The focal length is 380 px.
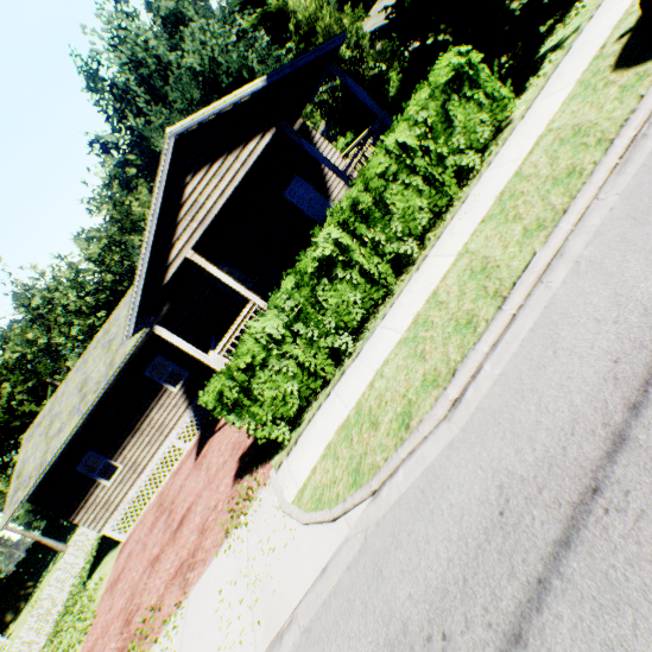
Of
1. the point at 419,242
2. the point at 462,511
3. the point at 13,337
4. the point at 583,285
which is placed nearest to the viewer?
the point at 462,511

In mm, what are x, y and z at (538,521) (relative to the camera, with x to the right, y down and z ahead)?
(1789, 1648, 3232)

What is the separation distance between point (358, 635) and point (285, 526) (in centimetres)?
260

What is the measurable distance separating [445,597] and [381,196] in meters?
7.11

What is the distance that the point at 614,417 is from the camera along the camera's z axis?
3.23 metres

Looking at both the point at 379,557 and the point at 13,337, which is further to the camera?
the point at 13,337

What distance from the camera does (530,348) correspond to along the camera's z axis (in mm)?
4426

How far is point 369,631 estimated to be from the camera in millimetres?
3957

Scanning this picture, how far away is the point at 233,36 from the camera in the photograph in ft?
139

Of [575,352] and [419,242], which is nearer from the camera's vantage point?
[575,352]

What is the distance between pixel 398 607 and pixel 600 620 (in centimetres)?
189

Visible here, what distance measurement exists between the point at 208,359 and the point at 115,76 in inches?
2105

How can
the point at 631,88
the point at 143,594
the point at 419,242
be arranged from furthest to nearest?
the point at 143,594 > the point at 419,242 > the point at 631,88

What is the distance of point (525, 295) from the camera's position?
497 centimetres

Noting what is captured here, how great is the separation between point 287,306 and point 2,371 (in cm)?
3909

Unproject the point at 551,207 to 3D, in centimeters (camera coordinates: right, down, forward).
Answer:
(324, -171, 546)

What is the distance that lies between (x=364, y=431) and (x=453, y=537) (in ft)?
7.90

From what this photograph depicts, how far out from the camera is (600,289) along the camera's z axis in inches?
161

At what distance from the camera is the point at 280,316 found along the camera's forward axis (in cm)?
807

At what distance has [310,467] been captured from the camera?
6837mm

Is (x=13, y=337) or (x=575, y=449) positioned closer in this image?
(x=575, y=449)

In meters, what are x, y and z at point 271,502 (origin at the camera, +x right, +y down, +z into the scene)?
(-1.07, 3.44, 7.44)

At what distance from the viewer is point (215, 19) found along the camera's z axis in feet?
137
